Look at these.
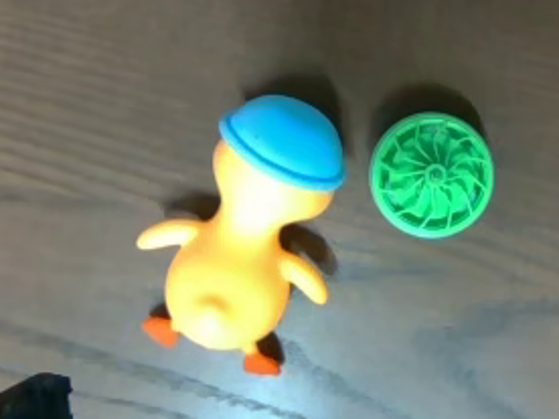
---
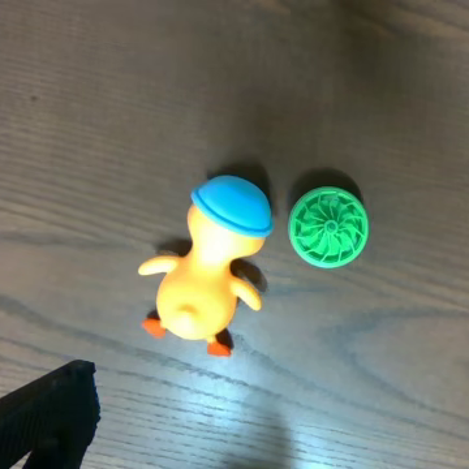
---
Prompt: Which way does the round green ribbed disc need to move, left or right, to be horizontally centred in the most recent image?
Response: Left.

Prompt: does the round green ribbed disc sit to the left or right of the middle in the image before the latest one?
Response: Right.

